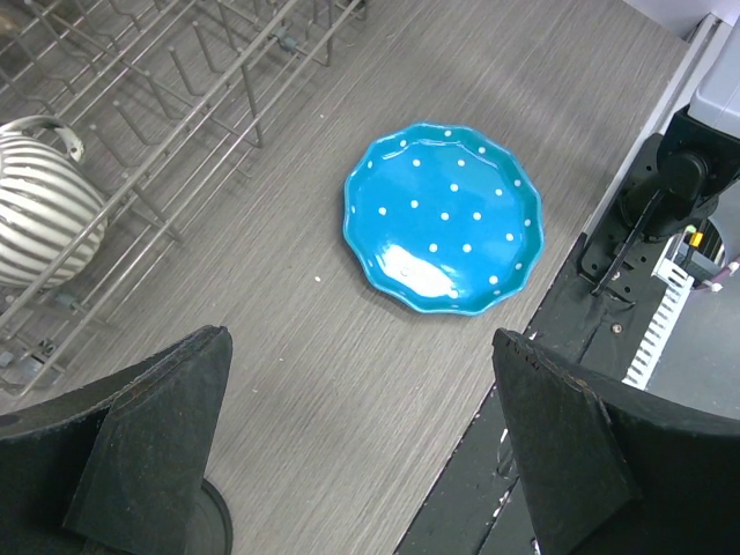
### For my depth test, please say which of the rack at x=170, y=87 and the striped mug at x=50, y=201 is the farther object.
rack

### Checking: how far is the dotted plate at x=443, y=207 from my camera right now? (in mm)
446

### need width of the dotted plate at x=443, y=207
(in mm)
193

